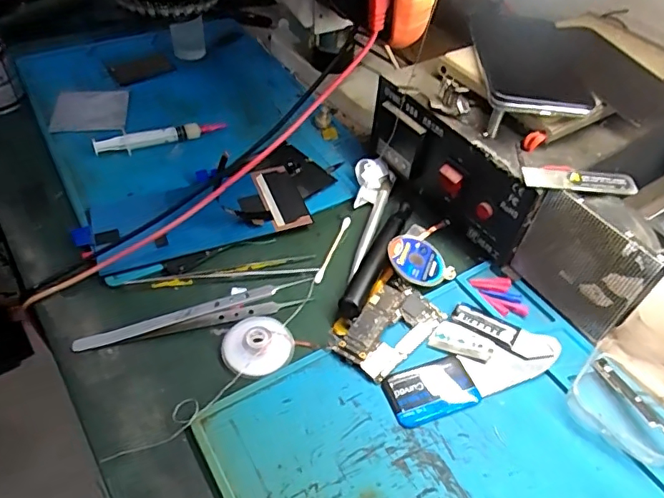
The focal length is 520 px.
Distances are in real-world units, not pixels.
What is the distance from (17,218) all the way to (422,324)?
0.313 meters

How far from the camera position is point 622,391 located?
0.322 m

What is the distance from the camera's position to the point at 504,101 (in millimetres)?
341

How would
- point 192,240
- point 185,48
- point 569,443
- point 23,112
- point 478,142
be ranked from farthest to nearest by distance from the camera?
point 185,48 → point 23,112 → point 192,240 → point 478,142 → point 569,443

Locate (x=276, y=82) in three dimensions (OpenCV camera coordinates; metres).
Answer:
(-0.062, -0.185, 0.582)

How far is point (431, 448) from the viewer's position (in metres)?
0.300

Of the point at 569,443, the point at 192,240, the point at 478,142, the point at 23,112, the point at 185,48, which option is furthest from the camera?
the point at 185,48

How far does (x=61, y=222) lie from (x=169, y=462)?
20.8cm

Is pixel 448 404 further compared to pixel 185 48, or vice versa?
pixel 185 48

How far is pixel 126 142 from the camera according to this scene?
1.498ft

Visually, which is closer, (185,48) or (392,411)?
(392,411)

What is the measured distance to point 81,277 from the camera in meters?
0.361

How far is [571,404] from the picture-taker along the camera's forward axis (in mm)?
316

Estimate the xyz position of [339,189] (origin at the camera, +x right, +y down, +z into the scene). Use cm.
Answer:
(0.6, -5.1, 44.8)

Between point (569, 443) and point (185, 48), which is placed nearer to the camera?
point (569, 443)

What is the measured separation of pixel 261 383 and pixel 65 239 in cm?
18.9

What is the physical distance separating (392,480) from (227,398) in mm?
106

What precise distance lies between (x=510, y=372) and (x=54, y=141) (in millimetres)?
420

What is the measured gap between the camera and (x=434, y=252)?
0.396m

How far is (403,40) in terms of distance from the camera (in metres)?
0.347

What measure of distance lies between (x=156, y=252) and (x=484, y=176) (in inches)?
9.51

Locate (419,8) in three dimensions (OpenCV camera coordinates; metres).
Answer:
(0.056, -0.152, 0.332)

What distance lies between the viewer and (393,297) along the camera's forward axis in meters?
0.365
